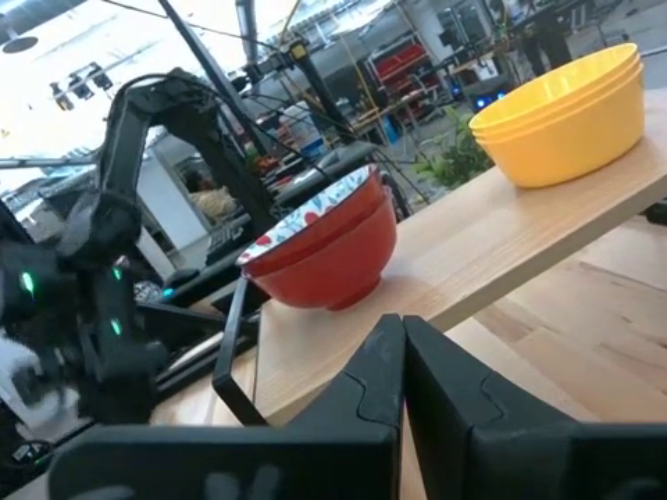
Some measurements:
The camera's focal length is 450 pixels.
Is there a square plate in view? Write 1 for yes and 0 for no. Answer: 0
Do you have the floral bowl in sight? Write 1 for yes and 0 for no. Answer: 1
